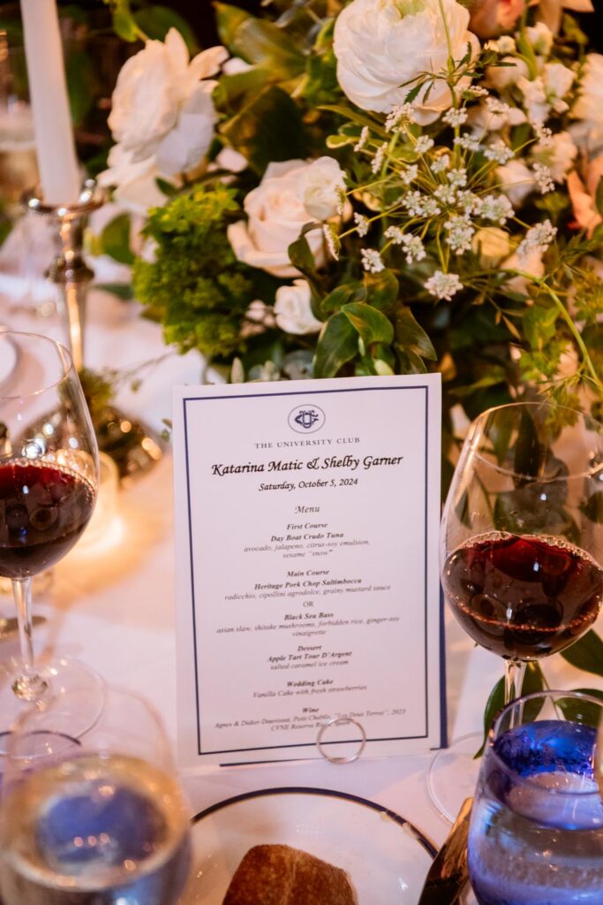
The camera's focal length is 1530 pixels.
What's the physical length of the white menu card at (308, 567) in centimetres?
18.9 centimetres
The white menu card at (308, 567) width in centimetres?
13.1 centimetres
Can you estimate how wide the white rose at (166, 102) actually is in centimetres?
8.0 centimetres
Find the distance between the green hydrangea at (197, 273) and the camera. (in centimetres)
89.2 centimetres
